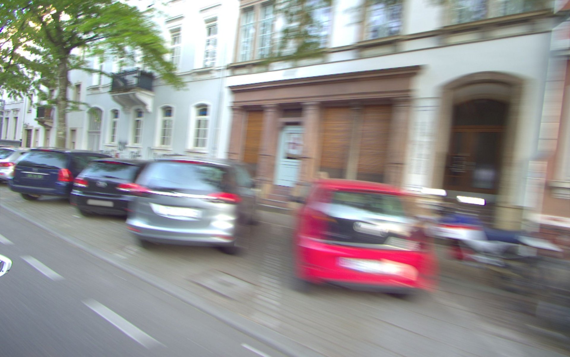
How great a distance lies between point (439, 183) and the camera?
937 centimetres

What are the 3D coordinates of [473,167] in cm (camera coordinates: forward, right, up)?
(887, 566, 56)

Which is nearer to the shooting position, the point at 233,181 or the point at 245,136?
the point at 233,181

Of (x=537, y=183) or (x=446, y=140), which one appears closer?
(x=537, y=183)

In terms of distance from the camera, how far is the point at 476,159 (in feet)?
29.2

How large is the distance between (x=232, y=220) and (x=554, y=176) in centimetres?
737

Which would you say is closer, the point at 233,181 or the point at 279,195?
the point at 233,181

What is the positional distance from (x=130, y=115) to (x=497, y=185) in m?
17.7

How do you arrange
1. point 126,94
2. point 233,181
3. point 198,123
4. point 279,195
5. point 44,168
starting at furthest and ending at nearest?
point 126,94 > point 198,123 > point 279,195 > point 44,168 > point 233,181

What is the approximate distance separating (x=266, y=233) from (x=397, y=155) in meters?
4.44

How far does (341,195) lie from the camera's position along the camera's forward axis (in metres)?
3.70

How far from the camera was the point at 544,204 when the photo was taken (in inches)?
268

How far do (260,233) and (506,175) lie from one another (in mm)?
7156

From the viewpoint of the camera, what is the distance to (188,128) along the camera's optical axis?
46.1 feet

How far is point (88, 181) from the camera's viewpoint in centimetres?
661

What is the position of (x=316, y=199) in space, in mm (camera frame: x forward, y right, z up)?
(3784, 397, -162)

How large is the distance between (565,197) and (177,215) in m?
8.22

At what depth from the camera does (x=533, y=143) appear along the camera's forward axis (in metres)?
6.98

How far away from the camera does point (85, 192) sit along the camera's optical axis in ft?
21.6

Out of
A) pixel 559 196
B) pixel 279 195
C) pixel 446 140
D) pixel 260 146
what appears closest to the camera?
pixel 559 196

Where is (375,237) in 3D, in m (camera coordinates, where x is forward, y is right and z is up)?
(3.55, 1.08, -0.59)

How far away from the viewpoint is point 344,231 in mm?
3491

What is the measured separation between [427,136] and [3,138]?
4055cm
